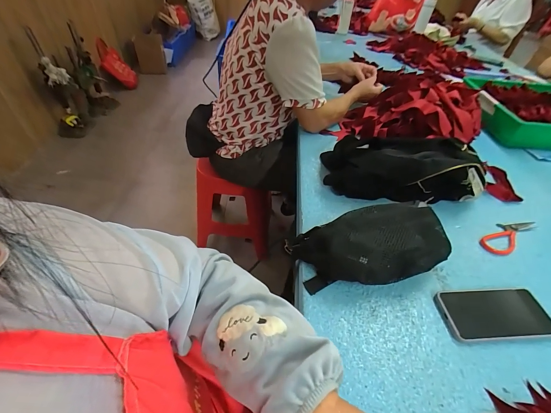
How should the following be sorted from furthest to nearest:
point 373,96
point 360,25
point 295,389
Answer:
1. point 360,25
2. point 373,96
3. point 295,389

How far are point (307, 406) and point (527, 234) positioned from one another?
23.75 inches

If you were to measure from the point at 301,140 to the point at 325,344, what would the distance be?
23.77 inches

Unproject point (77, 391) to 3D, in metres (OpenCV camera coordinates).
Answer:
(-0.133, 0.125, 0.179)

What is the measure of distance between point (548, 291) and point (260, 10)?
0.76 meters

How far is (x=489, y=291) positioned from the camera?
0.44 meters

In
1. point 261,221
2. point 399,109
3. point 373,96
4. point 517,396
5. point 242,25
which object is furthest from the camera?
point 261,221

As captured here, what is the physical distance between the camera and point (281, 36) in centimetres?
55.6

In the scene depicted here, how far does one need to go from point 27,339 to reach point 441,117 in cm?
84.2

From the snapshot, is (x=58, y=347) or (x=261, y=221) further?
(x=261, y=221)

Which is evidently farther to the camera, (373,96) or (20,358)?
(373,96)

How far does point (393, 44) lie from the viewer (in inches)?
53.01

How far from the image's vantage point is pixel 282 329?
0.26 m

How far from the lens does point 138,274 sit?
252 millimetres

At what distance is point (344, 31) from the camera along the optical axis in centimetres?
148.0

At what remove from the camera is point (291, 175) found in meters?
0.83

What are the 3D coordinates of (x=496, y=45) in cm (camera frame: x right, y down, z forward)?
(140.6, -102.6, 168.5)

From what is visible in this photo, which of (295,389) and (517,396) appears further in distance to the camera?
(517,396)

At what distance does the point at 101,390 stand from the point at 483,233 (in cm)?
65.5

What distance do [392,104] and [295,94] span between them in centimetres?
31.8

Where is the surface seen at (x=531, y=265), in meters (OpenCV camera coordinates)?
(0.471, 0.109, 0.489)

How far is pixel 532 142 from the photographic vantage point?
752 mm

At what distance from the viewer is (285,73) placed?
0.62 m
